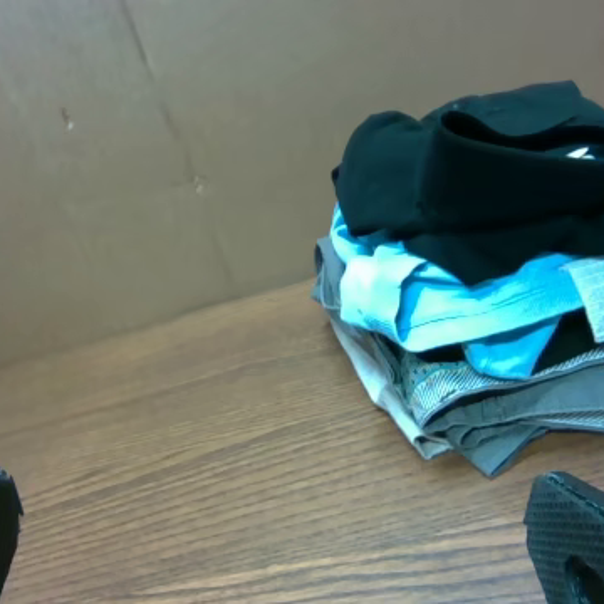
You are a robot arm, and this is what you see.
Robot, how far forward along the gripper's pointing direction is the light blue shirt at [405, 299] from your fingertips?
211 mm

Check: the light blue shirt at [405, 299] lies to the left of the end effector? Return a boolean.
false

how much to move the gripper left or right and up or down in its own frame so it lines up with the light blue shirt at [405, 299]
right 74 mm; down 58 mm

